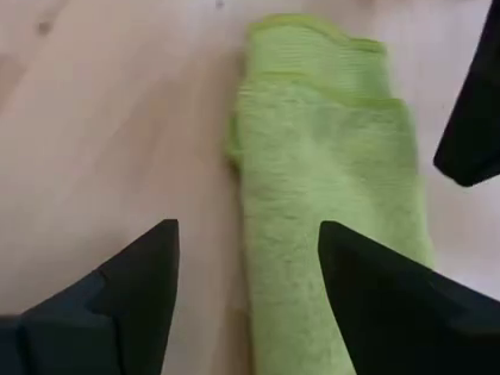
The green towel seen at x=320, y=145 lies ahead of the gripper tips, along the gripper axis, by 5.5 cm.
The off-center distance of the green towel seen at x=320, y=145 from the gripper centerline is 3.5 cm right.
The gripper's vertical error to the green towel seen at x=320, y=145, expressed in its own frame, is 1.4 cm up.
